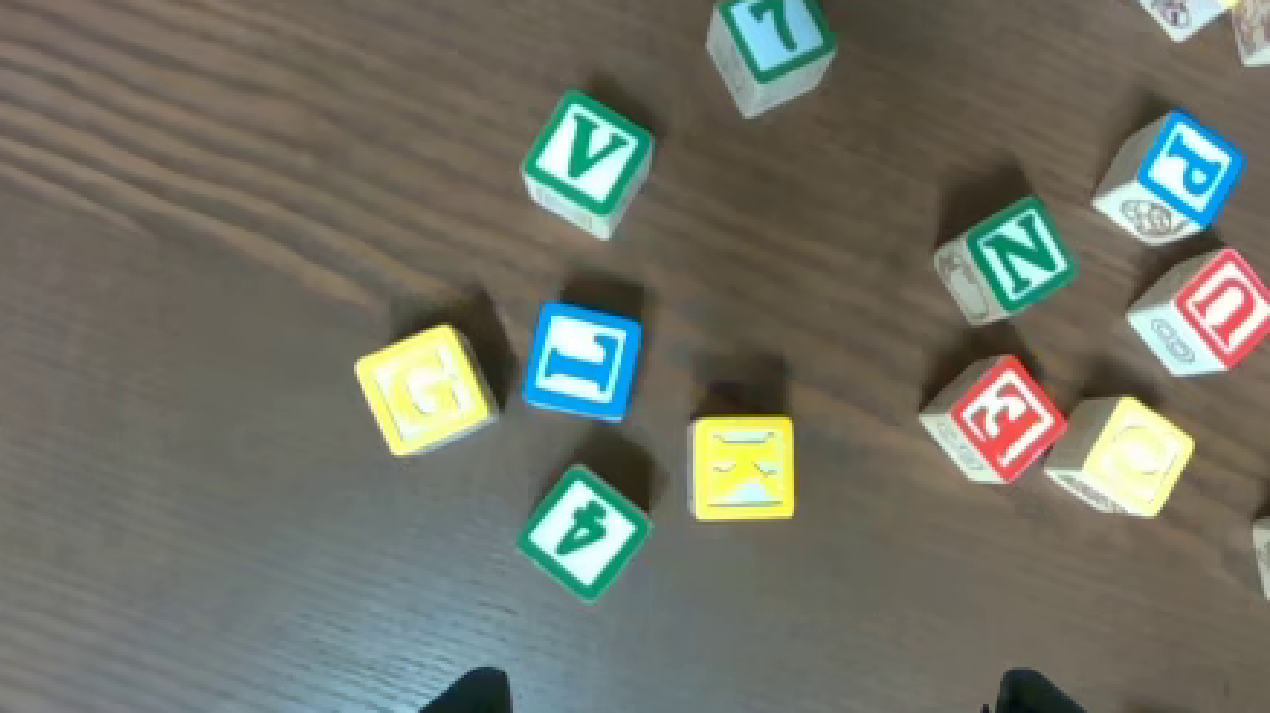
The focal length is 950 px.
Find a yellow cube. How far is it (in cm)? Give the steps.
Pixel: (424, 386)
Edges: (403, 339), (449, 443)
Apparent size = sqrt((449 - 403)^2 + (443 - 339)^2) = 114 px
Physical size ≈ 3.3 cm
Distance = focal length * physical size / apparent size = 950 * 3.3 / 114 = 27.5 cm
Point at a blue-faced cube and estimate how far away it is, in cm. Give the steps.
Pixel: (1164, 189)
Edges: (1134, 235), (1205, 129)
Apparent size = sqrt((1205 - 1134)^2 + (235 - 129)^2) = 128 px
Physical size ≈ 4.0 cm
Distance = focal length * physical size / apparent size = 950 * 4.0 / 128 = 29.7 cm
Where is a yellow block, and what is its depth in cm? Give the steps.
Pixel: (740, 444)
Edges: (691, 470), (792, 466)
Apparent size = sqrt((792 - 691)^2 + (470 - 466)^2) = 101 px
Physical size ≈ 3.0 cm
Distance = focal length * physical size / apparent size = 950 * 3.0 / 101 = 28.2 cm
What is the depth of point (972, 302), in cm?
31.4
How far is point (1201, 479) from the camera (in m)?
0.335
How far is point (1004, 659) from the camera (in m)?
0.321
